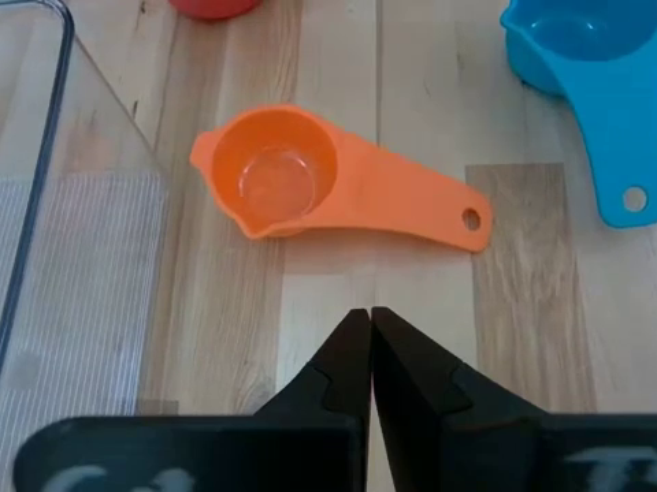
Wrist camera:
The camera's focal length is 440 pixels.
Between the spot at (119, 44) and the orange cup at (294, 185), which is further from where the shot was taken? The spot at (119, 44)
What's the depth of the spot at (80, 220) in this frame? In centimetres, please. 23.0cm
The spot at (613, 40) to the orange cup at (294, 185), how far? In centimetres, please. 16.9cm
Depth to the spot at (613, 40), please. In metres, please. 0.213m
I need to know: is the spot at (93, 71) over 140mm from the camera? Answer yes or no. Yes
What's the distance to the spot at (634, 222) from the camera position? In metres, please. 0.179m
